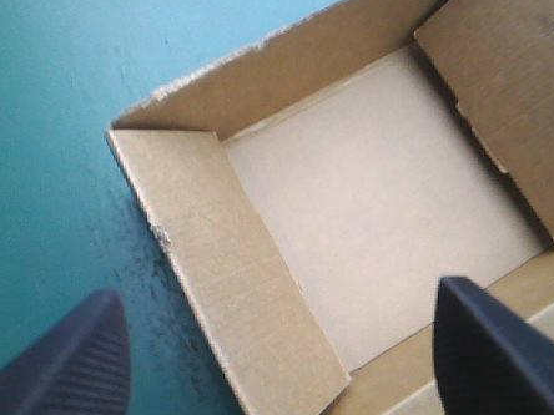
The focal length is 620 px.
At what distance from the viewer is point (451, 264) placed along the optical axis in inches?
16.12

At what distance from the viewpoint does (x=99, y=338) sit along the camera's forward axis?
102 millimetres

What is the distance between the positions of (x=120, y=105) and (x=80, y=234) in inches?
3.66

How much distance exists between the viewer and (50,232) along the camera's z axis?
0.41 meters

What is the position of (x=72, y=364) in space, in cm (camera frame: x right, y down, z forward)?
(-3.0, 2.3, 9.2)

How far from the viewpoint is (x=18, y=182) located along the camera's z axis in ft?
1.38

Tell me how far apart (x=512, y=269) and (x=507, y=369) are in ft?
1.14

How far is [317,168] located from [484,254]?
124mm

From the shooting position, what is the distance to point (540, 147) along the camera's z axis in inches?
15.07

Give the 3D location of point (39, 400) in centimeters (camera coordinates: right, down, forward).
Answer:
(-3.0, 2.5, 8.1)

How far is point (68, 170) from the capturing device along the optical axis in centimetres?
42.4

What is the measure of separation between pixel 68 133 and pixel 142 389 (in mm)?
179

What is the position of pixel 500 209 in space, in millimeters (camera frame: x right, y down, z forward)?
(152, 1, 422)

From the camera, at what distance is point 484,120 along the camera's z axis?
16.10 inches

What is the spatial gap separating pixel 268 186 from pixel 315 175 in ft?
0.11

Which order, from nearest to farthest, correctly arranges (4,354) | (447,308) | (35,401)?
(35,401), (447,308), (4,354)

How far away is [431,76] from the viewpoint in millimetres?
439

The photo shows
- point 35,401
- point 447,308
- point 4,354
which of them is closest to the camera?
point 35,401

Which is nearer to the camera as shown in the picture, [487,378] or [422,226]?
[487,378]

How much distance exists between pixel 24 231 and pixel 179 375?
0.14 metres

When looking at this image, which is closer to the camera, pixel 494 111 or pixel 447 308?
pixel 447 308

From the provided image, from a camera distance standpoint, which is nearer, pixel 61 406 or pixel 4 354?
pixel 61 406

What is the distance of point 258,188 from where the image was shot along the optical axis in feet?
1.33
